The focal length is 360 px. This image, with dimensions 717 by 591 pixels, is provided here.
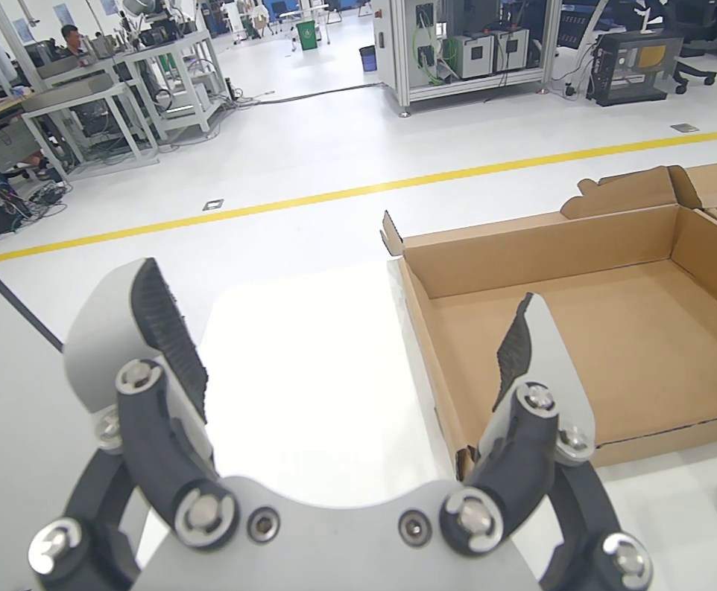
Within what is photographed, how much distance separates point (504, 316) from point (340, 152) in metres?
2.39

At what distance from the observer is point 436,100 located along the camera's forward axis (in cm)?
298.6

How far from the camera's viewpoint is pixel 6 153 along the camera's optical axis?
103.95 inches

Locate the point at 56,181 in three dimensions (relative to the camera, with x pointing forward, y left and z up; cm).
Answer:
(297.6, 277.3, 103.7)

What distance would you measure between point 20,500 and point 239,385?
31.1cm

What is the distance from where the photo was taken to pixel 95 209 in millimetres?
2428

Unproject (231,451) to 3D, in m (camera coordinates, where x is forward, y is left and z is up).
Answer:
(0.311, 0.112, -0.138)

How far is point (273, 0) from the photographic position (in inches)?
237.25

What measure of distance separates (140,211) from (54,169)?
5.576ft

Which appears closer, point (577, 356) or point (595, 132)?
point (577, 356)

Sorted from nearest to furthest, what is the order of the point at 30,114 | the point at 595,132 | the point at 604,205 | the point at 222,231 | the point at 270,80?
the point at 604,205
the point at 222,231
the point at 595,132
the point at 30,114
the point at 270,80

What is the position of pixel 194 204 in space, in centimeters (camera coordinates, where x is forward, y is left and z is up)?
(225.3, 107.5, 59.9)

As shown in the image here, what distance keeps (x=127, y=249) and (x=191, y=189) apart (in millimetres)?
701

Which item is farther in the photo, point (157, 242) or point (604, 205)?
point (157, 242)

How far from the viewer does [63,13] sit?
4527 mm

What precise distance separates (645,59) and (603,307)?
3.06m

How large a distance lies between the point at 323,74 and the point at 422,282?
187.79 inches

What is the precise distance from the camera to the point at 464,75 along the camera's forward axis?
268.5cm

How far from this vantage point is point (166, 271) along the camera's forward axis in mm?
1758

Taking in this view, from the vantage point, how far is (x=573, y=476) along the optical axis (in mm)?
82

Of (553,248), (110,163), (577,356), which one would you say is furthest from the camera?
(110,163)

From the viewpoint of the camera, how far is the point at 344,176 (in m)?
2.23

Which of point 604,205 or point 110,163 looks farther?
point 110,163
